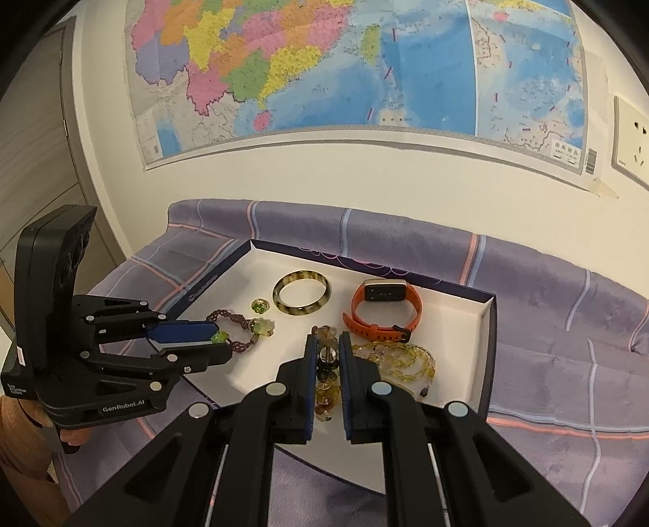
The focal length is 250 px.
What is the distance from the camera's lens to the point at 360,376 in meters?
0.09

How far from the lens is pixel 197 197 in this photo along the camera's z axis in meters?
0.48

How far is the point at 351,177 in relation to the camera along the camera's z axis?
29.5 cm

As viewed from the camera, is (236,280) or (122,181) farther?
(122,181)

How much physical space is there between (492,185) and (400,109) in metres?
0.13

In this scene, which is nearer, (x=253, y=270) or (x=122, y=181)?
(x=253, y=270)

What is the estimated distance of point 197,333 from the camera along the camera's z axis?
7.08 inches

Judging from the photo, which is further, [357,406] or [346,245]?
[346,245]

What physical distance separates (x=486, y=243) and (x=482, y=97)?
0.536 ft

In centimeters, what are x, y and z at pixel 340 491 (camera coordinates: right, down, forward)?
(0.9, 14.1, 12.2)

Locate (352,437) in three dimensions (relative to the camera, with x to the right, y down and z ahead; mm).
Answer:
(8, 47, 64)

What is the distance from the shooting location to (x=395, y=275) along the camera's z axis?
0.24m

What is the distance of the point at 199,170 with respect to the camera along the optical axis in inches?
16.80

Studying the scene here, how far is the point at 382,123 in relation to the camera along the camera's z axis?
23.0 cm

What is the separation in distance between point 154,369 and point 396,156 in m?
0.30

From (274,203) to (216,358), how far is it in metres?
0.28

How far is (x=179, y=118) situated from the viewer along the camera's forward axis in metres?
0.36

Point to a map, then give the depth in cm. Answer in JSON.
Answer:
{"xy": [344, 72], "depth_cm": 20.5}
